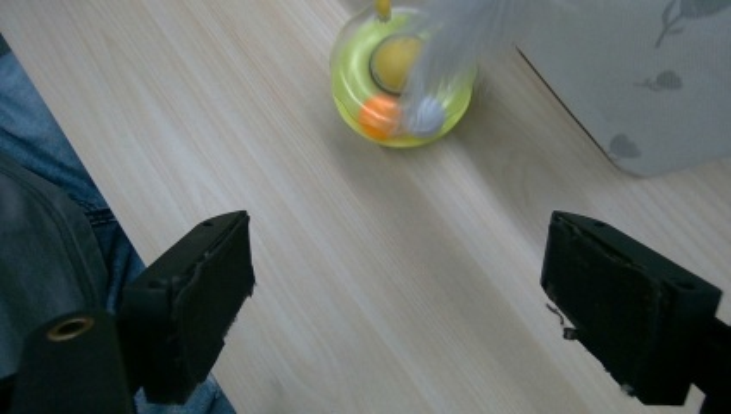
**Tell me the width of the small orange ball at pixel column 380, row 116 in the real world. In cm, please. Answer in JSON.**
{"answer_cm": 2.3}

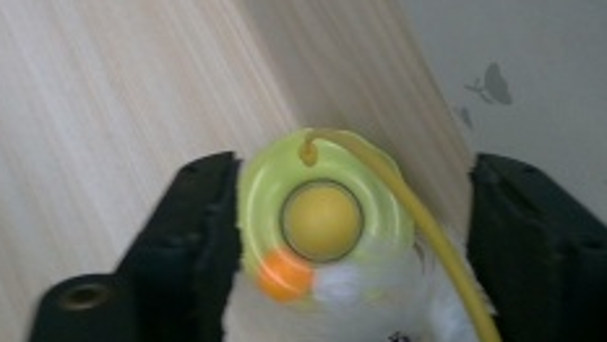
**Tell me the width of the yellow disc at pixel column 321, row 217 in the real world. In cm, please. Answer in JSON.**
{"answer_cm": 3.5}

